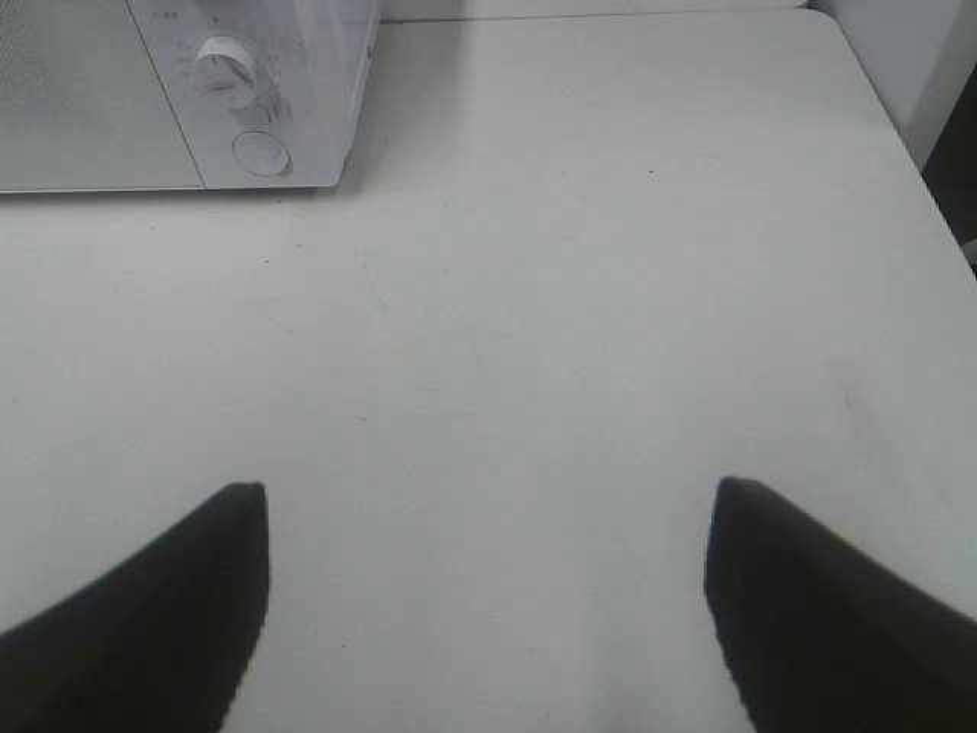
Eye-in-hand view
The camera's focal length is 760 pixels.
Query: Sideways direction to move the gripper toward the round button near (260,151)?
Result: Left
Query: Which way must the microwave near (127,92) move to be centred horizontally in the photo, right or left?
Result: Right
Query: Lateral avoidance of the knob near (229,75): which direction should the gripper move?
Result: Right
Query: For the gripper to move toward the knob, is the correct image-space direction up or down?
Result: Up
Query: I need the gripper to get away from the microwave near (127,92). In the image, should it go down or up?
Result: Down
